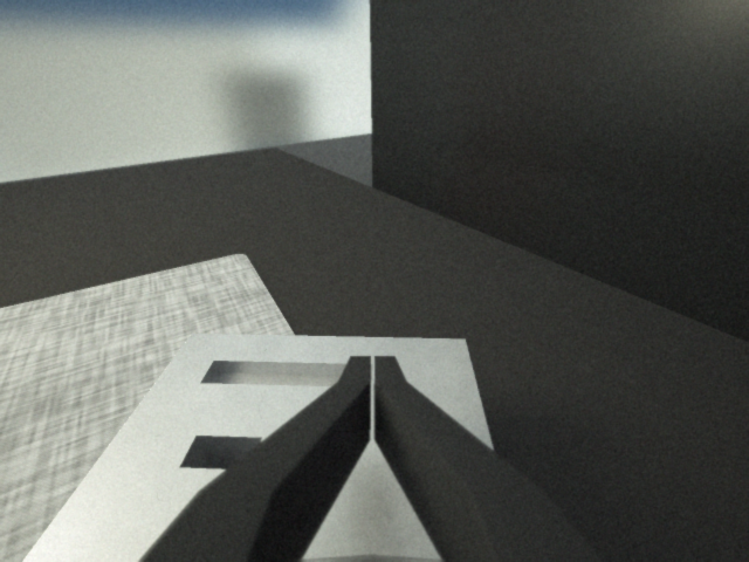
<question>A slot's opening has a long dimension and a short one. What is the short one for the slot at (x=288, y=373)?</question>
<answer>About 1.2 cm</answer>
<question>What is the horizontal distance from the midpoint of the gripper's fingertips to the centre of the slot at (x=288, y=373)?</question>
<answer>About 4.2 cm</answer>
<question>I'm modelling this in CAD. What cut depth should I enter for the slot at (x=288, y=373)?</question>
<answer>About 0.7 cm</answer>
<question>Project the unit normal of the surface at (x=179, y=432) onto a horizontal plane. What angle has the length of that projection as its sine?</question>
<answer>About 0°</answer>
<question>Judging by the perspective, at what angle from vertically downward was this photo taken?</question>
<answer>About 59°</answer>
